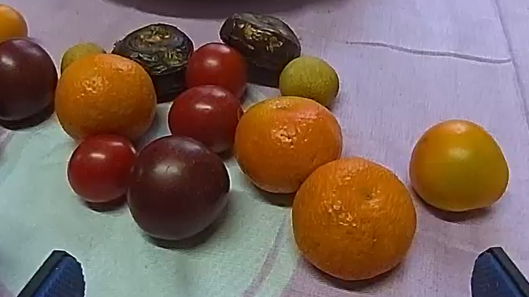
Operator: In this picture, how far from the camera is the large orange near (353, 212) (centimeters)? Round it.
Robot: 16 centimeters.
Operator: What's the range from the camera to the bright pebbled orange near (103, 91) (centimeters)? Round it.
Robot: 19 centimeters.
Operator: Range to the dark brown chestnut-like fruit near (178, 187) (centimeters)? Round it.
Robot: 16 centimeters.
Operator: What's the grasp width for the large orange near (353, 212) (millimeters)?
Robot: 43 millimeters.
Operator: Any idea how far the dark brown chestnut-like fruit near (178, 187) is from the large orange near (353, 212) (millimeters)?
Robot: 60 millimeters.
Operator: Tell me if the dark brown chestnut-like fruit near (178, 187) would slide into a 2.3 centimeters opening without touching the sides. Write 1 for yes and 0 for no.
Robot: 0
